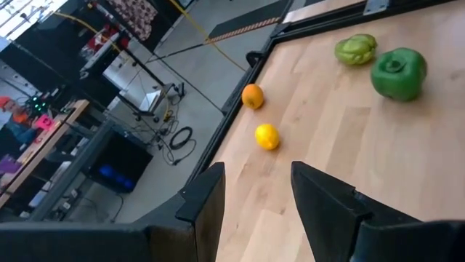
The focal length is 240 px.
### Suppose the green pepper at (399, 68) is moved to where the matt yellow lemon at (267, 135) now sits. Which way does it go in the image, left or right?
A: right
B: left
B

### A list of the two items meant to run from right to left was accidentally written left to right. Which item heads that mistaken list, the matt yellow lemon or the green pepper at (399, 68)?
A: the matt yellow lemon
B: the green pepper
A

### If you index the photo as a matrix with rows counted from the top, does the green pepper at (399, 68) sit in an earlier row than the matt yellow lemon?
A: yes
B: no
A

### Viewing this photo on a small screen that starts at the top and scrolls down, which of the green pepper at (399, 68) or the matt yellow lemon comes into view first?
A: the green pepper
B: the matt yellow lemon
A

